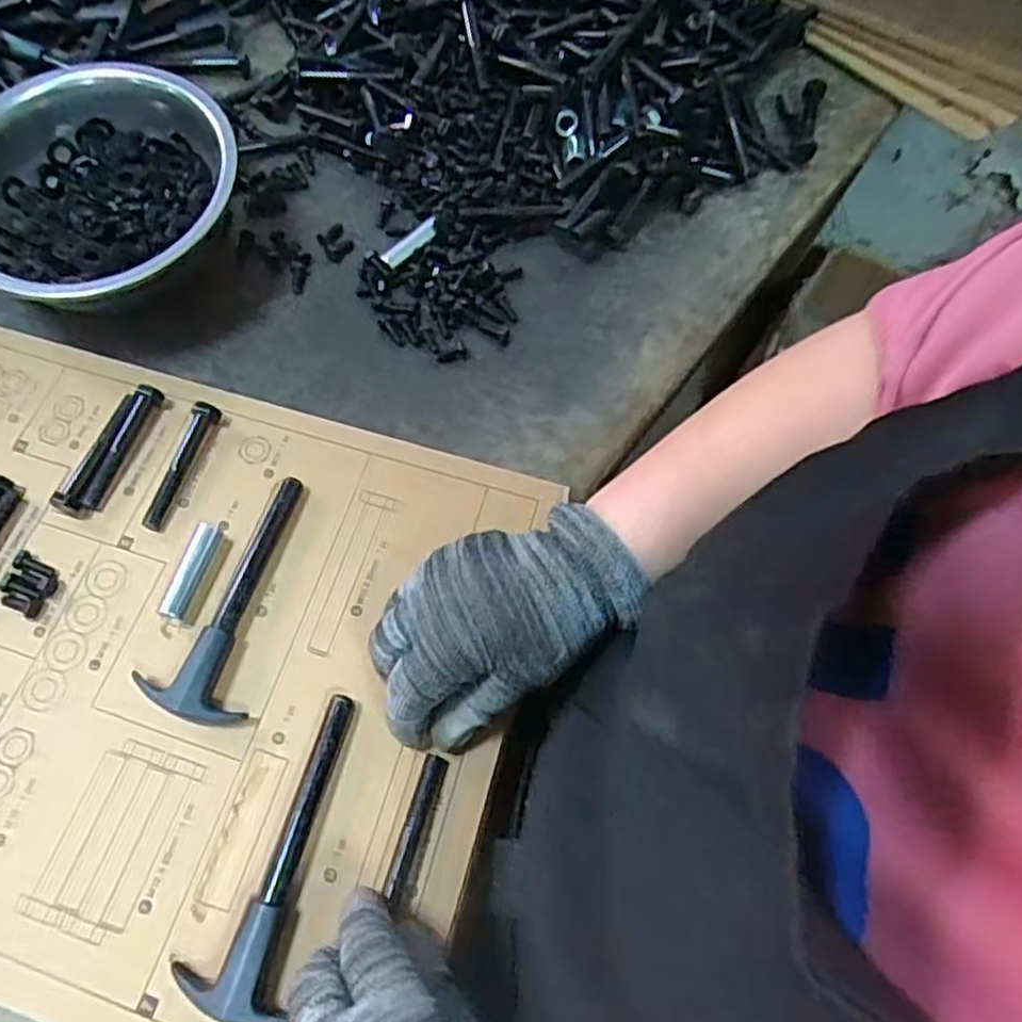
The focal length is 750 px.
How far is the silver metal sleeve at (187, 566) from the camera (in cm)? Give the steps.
Opposite edges: (214, 523), (169, 621)
Physical size ~ 5.4 cm
Size in the image = sqrt((214 - 169)**2 + (621 - 523)**2) = 108 px
Depth = focal length * physical size / size in the image = 750 * 5.4 / 108 = 37.5 cm
